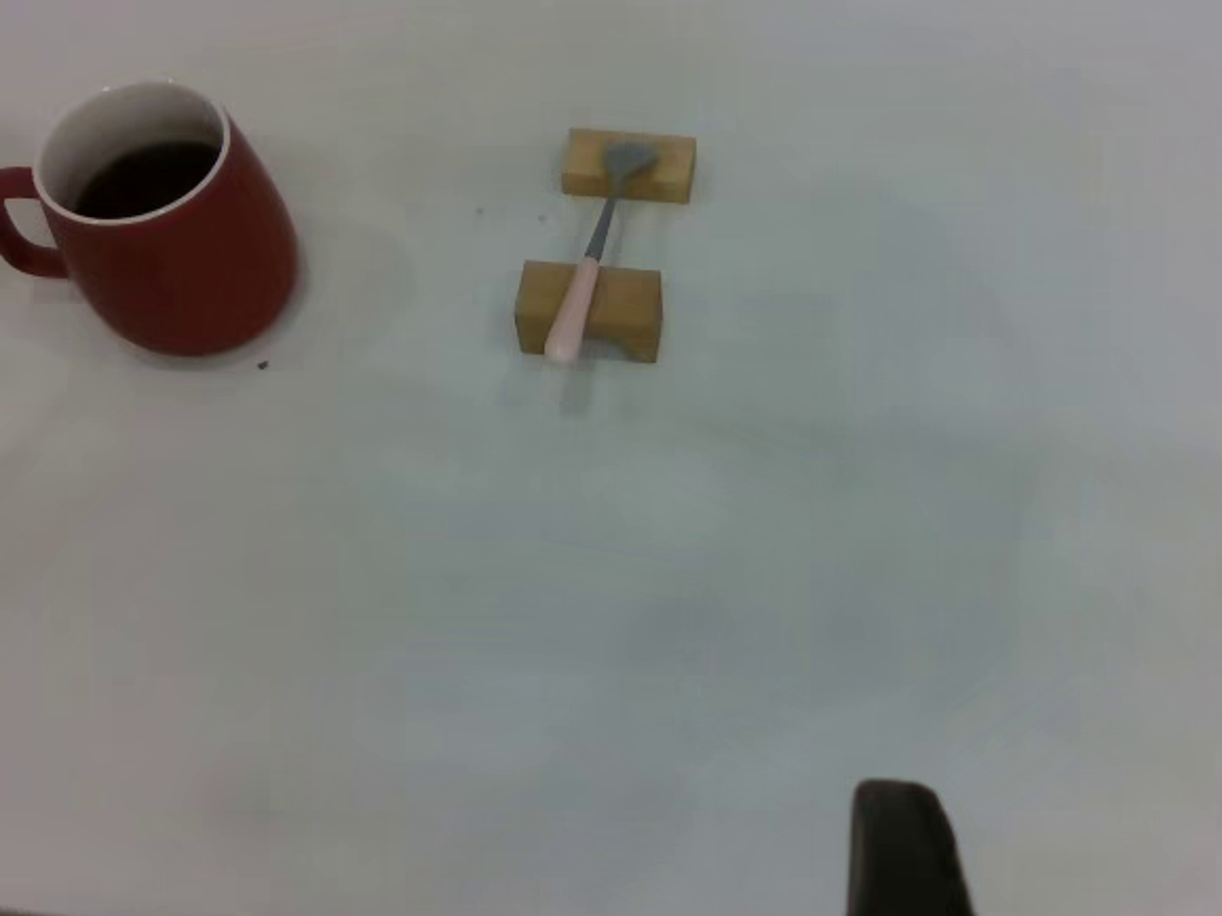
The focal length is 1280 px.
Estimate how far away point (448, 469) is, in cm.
54.3
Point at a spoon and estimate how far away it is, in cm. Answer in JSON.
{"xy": [579, 294], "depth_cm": 53.7}
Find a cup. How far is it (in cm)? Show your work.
Pixel: (178, 262)
Edge pixels: (96, 309), (227, 116)
Span in pixels = √((227 - 96)² + (309 - 116)²) = 233 px
True span ≈ 10.0 cm
Distance from the camera = focal length × true span / span in pixels = 1280 × 10.0 / 233 = 54.9 cm
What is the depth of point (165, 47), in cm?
66.1
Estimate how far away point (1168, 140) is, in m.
0.630
